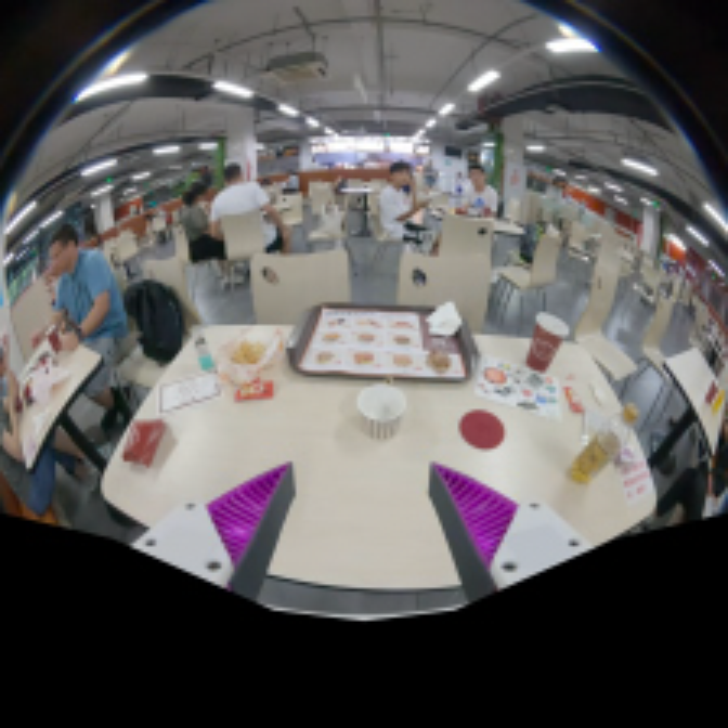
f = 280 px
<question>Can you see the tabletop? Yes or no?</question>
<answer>Yes.</answer>
